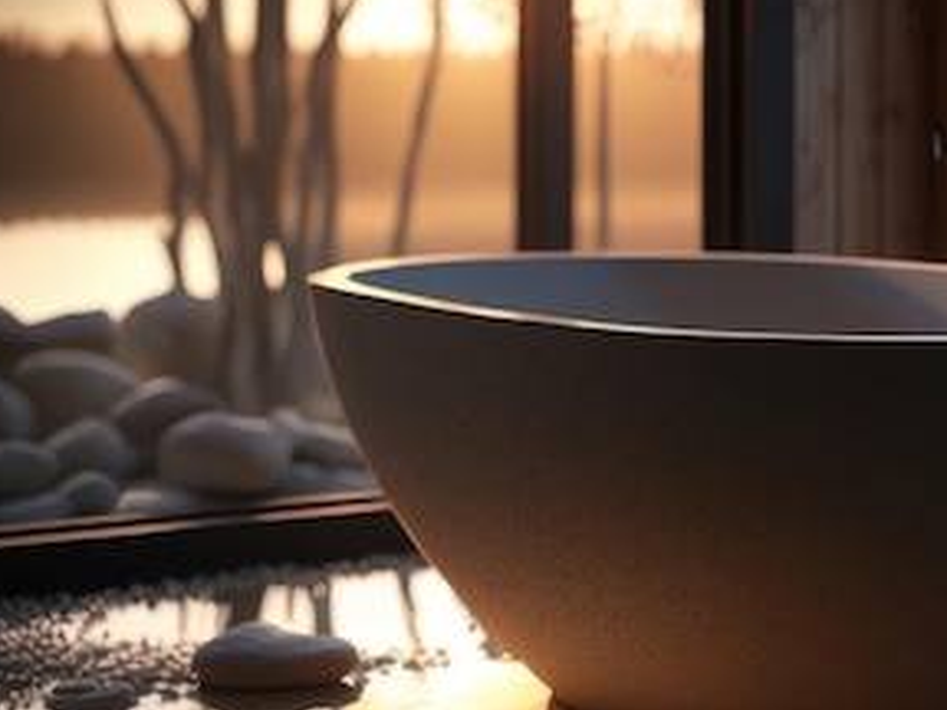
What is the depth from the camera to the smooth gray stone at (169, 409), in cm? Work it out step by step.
Opposite edges: (127, 442), (208, 389)
Real size parallel to the image plane ≈ 20.0 cm
Apparent size = √((208 − 127)² + (442 − 389)²) = 97 px
Focal length ≈ 2550 px
Depth = focal length × real size / apparent size = 2550 × 20.0 / 97 = 525.8 cm
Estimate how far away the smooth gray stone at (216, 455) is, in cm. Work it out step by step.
Opposite edges: (156, 449), (293, 463)
Real size parallel to the image plane ≈ 25.9 cm
Apparent size = √((293 − 156)² + (463 − 449)²) = 138 px
Depth = focal length × real size / apparent size = 2550 × 25.9 / 138 = 478.6 cm
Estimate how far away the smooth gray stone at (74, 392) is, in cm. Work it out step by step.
Opposite edges: (11, 380), (139, 380)
Real size parallel to the image plane ≈ 25.7 cm
Apparent size = 139 − 11 = 128 px
Depth = focal length × real size / apparent size = 2550 × 25.7 / 128 = 512.0 cm
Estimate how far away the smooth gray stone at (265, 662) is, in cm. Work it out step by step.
Opposite edges: (192, 657), (359, 657)
Real size parallel to the image plane ≈ 22.3 cm
Apparent size = 359 − 192 = 167 px
Depth = focal length × real size / apparent size = 2550 × 22.3 / 167 = 340.5 cm
